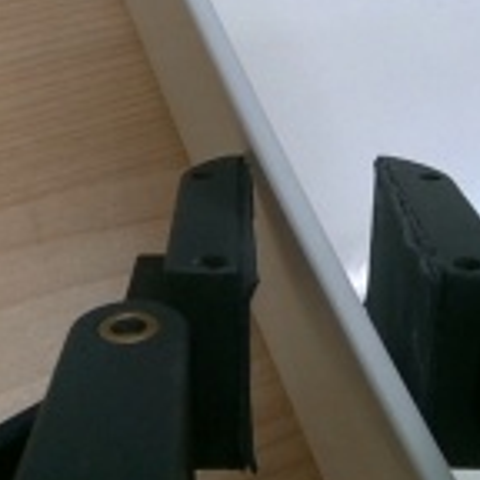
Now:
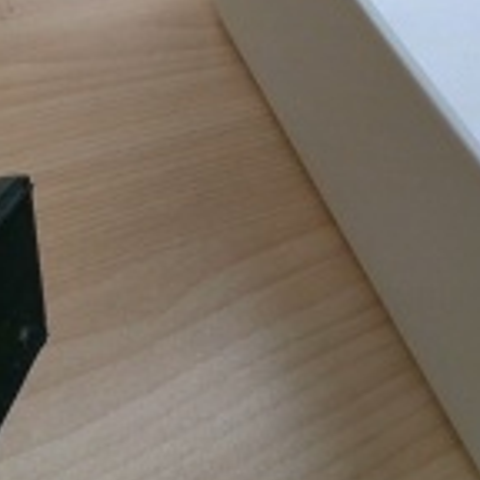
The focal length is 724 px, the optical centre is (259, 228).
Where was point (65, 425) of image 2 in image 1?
hidden
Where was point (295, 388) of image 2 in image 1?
hidden
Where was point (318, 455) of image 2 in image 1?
out of view
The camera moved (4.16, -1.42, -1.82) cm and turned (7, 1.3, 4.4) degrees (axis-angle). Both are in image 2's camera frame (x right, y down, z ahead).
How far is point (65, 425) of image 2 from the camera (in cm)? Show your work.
In image 1: hidden, so can't triangulate
Depth: about 18.6 cm
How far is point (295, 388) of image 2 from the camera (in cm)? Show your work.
In image 1: hidden, so can't triangulate
Depth: about 19.8 cm
